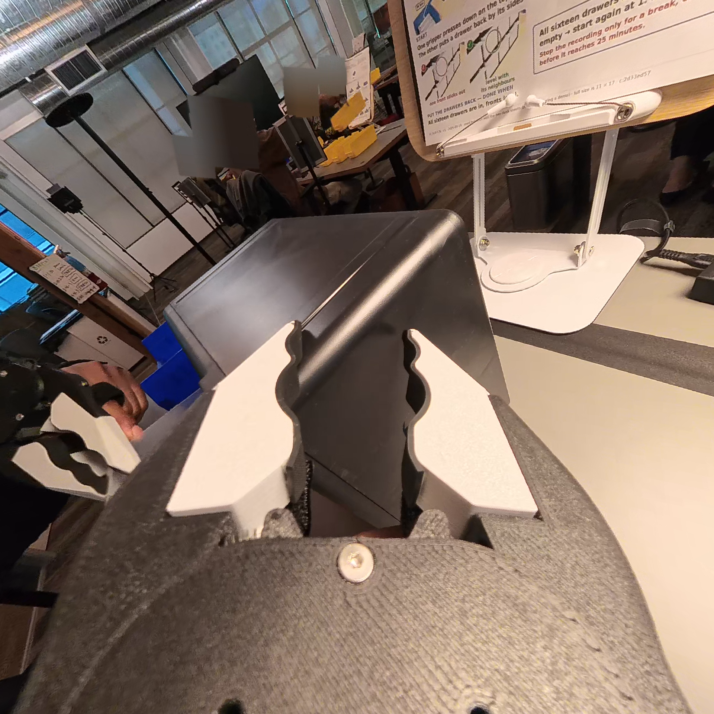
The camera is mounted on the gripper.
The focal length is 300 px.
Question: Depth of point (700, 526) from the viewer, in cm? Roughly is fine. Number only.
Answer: 19

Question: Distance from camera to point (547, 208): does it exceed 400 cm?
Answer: No.

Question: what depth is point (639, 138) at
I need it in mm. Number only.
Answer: 1876

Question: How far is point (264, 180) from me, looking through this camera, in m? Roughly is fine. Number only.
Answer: 1.99

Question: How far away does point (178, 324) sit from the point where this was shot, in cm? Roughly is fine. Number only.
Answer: 26

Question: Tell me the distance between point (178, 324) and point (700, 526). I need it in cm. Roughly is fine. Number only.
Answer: 40

